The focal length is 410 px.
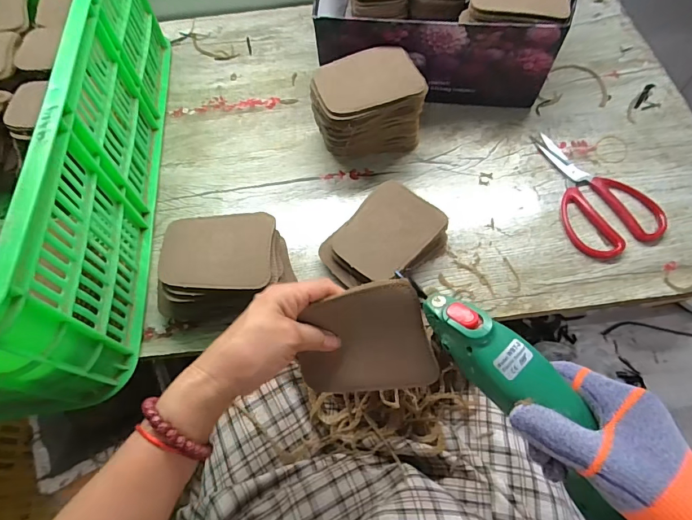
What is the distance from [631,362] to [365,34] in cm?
94.5

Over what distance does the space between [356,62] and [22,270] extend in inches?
15.75

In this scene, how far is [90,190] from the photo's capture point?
1.297ft

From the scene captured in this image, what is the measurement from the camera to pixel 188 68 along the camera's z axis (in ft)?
2.19

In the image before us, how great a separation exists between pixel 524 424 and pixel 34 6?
2.639ft

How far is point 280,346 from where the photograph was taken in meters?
0.29

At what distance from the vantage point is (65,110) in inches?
13.98

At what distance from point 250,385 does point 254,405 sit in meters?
0.15

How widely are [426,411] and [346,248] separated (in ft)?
0.67

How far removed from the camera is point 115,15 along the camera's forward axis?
50.4 cm

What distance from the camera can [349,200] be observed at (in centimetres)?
52.4

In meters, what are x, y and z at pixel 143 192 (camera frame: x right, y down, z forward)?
(-0.265, -0.088, 0.531)

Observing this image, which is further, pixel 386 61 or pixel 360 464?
pixel 386 61

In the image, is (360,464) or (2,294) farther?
(360,464)

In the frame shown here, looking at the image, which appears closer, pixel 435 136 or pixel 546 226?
pixel 546 226

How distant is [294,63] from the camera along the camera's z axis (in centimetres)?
66.0

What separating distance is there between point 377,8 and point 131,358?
0.58 m

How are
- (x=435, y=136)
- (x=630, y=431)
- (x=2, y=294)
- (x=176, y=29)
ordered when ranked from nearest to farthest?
1. (x=630, y=431)
2. (x=2, y=294)
3. (x=435, y=136)
4. (x=176, y=29)

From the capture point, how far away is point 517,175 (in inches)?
20.86

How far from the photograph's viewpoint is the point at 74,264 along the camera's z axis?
35.3 centimetres

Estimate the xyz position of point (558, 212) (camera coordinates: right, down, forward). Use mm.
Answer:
(258, -58, 495)

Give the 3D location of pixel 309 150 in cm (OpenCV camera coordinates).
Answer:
(-5.1, -15.3, 56.7)

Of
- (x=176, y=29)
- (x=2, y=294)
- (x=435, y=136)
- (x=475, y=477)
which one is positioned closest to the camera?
(x=2, y=294)
